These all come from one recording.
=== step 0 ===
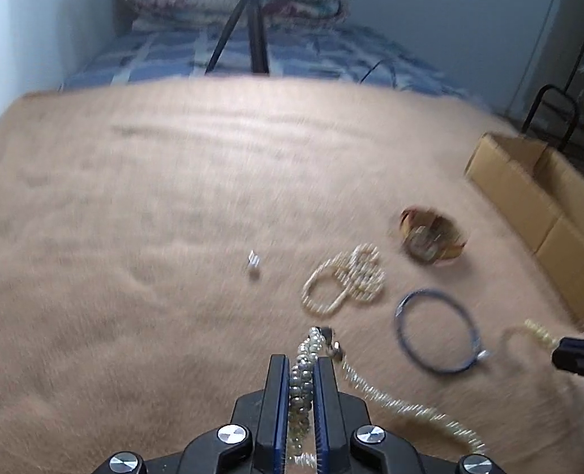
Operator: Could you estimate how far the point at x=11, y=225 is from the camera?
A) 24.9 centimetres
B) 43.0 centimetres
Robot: A) 24.9 centimetres
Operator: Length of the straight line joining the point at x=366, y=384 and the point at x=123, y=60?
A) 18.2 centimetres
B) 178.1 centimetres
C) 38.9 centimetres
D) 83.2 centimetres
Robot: D) 83.2 centimetres
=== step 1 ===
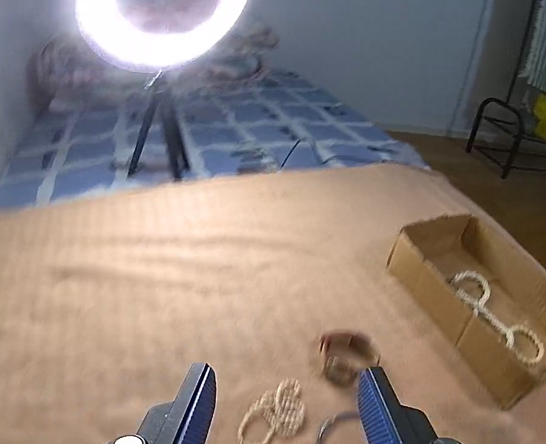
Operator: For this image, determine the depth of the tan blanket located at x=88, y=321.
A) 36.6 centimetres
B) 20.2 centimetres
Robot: A) 36.6 centimetres
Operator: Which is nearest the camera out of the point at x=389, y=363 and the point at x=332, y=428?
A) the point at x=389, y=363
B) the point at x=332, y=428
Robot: B) the point at x=332, y=428
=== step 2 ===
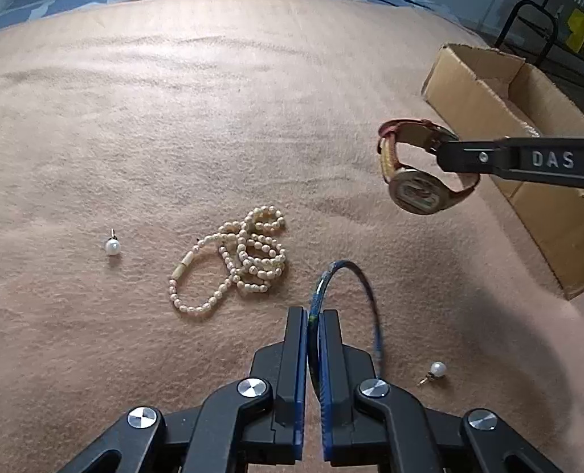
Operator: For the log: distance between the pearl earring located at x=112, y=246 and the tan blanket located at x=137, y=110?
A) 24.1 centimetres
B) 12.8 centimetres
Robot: B) 12.8 centimetres
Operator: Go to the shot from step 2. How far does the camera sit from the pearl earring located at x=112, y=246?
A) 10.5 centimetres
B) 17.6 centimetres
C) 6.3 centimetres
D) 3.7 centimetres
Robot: B) 17.6 centimetres
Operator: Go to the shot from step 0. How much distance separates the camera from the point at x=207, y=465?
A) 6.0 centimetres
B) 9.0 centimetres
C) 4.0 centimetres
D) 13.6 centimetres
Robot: A) 6.0 centimetres
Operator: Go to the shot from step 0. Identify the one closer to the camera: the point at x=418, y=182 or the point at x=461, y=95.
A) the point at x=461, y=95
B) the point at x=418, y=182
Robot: B) the point at x=418, y=182
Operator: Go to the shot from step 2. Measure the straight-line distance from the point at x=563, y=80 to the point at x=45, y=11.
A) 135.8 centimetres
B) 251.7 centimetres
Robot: B) 251.7 centimetres
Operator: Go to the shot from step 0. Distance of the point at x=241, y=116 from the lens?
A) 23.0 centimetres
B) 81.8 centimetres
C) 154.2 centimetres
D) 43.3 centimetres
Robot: D) 43.3 centimetres
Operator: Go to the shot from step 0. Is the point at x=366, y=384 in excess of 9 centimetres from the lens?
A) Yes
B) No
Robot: A) Yes
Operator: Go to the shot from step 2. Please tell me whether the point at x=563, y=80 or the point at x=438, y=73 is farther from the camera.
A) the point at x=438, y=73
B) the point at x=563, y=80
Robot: B) the point at x=563, y=80
